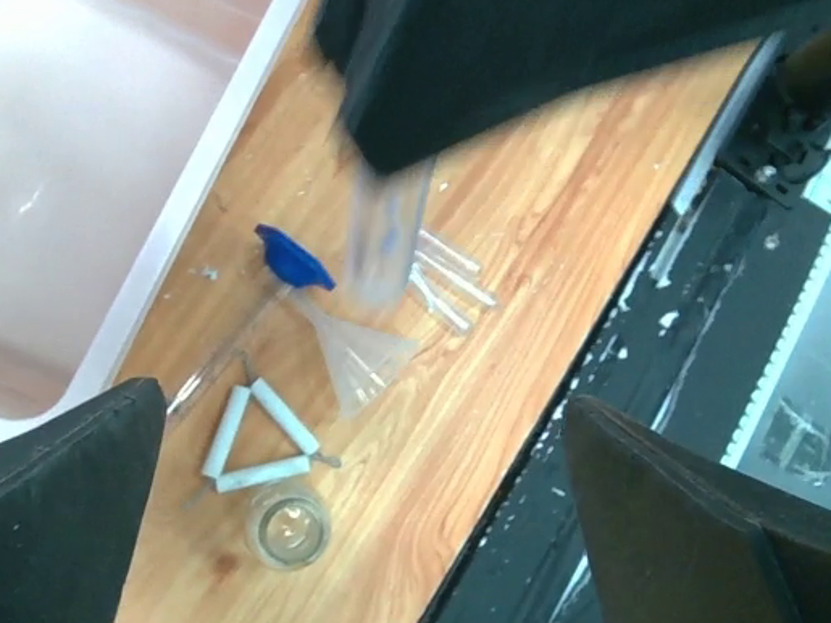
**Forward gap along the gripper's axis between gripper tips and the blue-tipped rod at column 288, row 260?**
19.9 centimeters

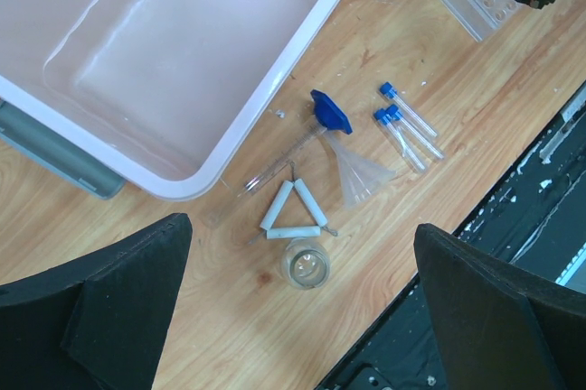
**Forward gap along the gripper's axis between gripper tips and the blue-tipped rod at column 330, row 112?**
20.9 centimeters

